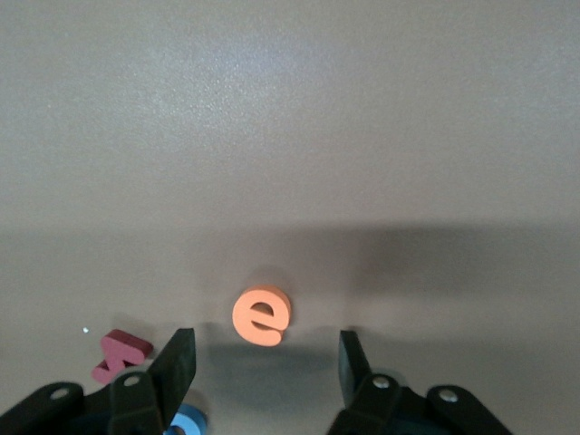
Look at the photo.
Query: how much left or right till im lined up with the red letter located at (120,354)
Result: left: 6.9 cm
